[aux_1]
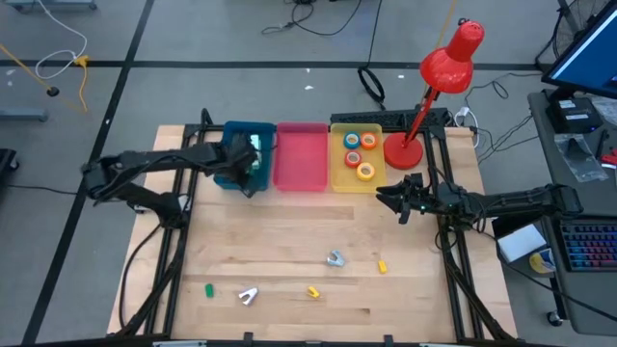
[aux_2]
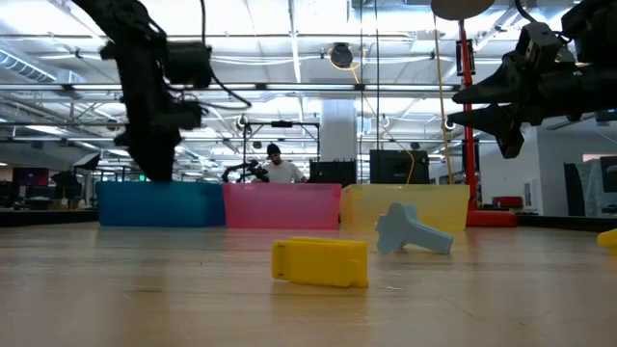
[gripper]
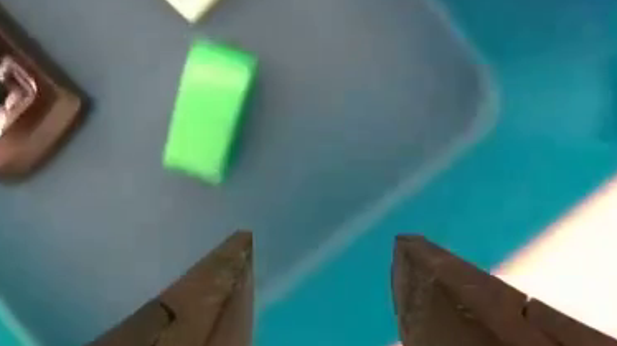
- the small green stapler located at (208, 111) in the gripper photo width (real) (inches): 0.8
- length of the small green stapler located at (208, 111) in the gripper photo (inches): 1.5
